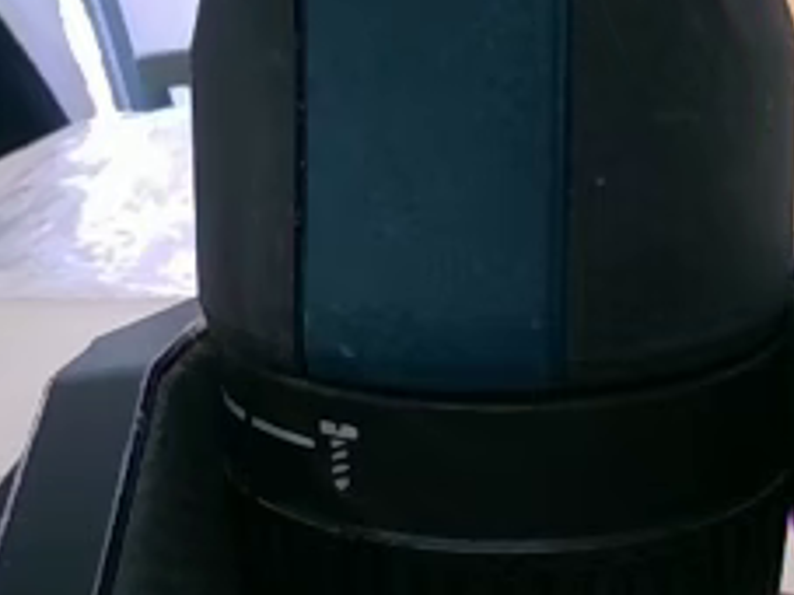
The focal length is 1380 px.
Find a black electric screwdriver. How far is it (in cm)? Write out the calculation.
Location: (498, 54)
Edges: (198, 152), (792, 145)
Span in the image = sqrt((792 - 198)**2 + (152 - 145)**2) = 594 px
Actual span ~ 3.5 cm
Depth = focal length * actual span / span in the image = 1380 * 3.5 / 594 = 8.1 cm
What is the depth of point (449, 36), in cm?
7.5
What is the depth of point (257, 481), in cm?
8.5
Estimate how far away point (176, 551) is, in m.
0.076
